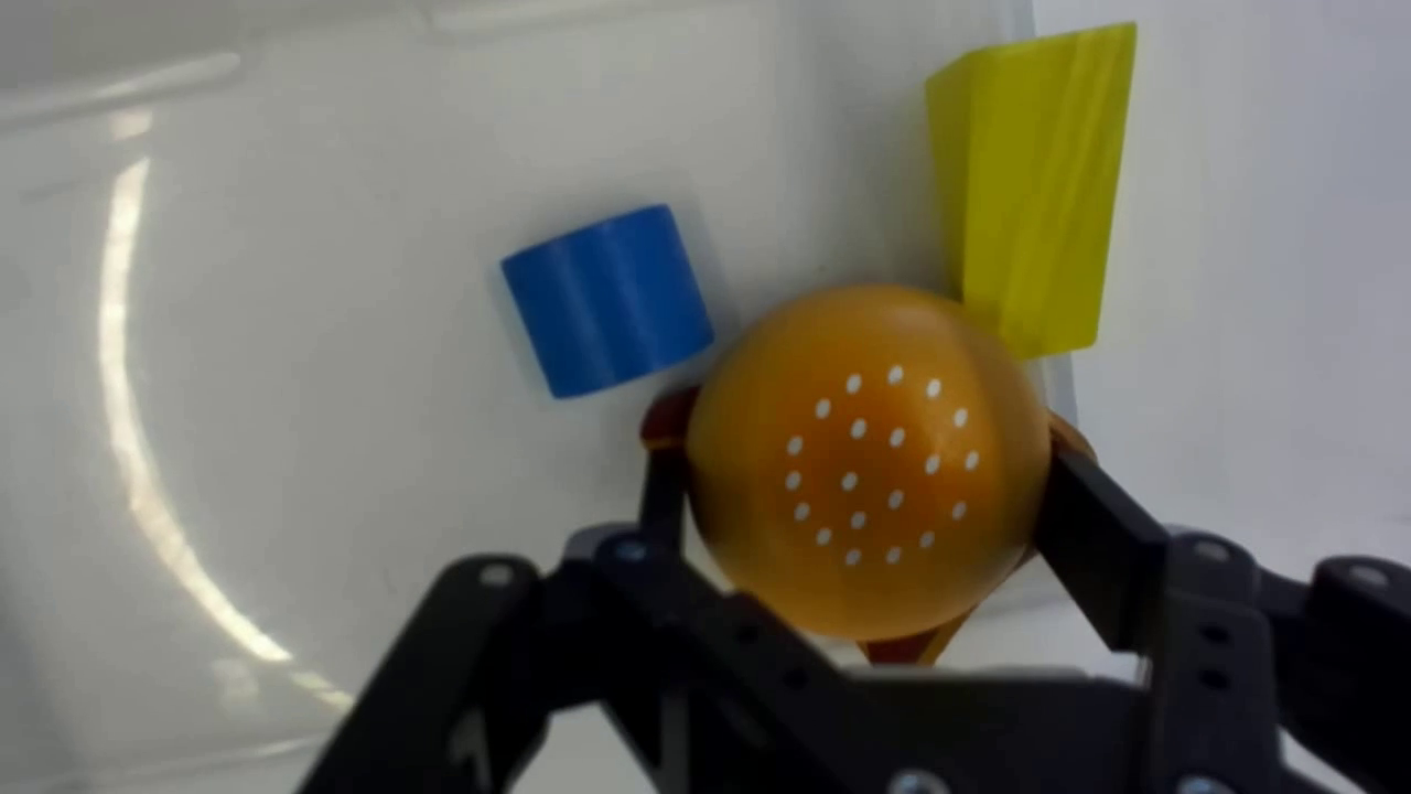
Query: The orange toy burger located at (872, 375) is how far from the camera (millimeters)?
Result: 142
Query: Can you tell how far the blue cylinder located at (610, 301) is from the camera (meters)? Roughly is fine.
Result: 0.14
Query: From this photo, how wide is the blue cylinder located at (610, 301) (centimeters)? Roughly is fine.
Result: 3
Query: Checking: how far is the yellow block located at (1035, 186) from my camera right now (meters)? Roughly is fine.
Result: 0.14
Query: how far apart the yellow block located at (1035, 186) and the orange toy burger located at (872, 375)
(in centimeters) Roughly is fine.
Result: 4
